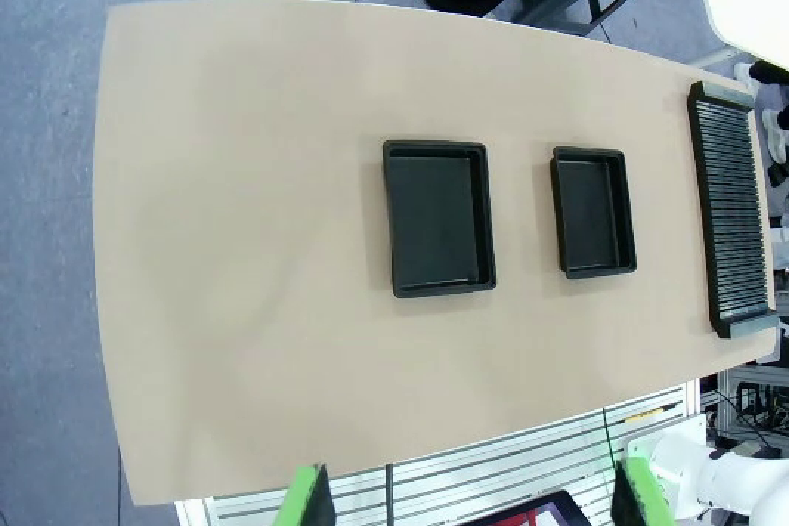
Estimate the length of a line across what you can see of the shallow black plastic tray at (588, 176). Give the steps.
Real size ~ 18.8 cm
Edges: (585, 150), (599, 274)
Apparent size = sqrt((599 - 585)**2 + (274 - 150)**2) = 125 px
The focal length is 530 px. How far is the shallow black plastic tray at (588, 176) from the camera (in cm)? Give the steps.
Depth = focal length * real size / apparent size = 530 * 18.8 / 125 = 79.7 cm
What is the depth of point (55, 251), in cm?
109.6
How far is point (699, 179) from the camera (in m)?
0.907
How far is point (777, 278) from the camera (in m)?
2.485
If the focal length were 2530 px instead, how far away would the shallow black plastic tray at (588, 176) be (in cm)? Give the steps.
Depth = focal length * real size / apparent size = 2530 * 18.8 / 125 = 380.5 cm
